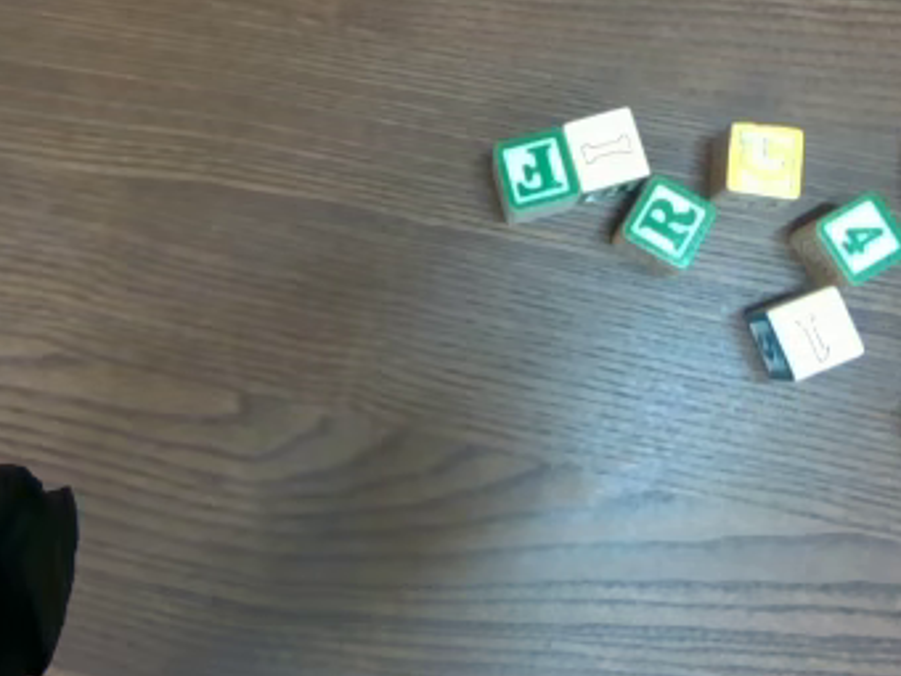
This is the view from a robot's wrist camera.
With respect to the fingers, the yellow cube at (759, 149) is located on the right.
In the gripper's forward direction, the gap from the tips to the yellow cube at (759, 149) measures 26 cm.
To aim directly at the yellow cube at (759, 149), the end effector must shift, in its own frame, down.
